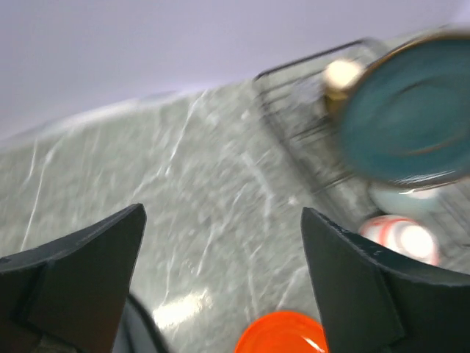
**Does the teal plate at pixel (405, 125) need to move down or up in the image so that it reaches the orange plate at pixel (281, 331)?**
down

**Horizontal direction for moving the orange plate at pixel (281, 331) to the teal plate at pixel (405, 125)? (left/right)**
right

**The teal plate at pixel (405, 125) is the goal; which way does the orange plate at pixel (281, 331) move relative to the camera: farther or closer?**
closer

